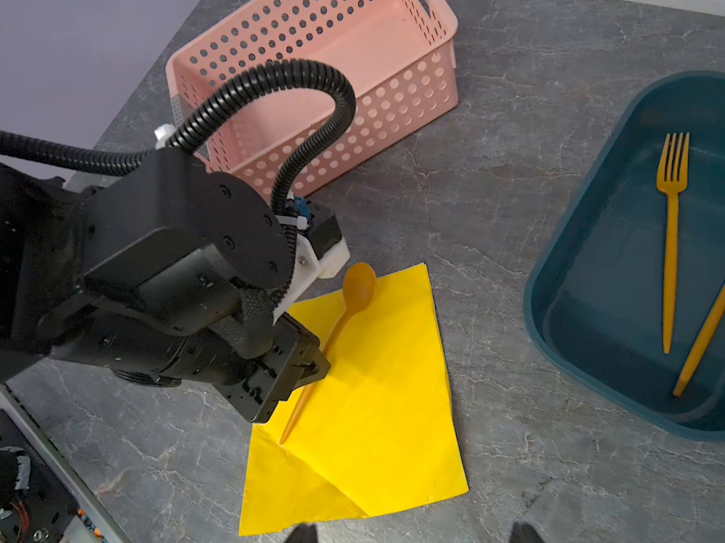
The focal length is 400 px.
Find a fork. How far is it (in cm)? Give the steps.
Location: (676, 147)
Opposite edges: (662, 333), (674, 134)
Span in pixels = √((674 − 662)² + (333 − 134)²) = 199 px
Real span ≈ 16.5 cm
Distance = focal length × real span / span in pixels = 400 × 16.5 / 199 = 33.2 cm
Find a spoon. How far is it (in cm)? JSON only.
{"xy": [359, 285], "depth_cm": 39.1}
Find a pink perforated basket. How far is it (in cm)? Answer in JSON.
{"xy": [375, 25], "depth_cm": 50.7}
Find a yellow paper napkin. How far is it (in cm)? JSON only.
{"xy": [366, 459], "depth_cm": 34.9}
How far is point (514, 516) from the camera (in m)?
0.311
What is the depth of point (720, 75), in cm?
30.0
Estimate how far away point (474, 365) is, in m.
0.353
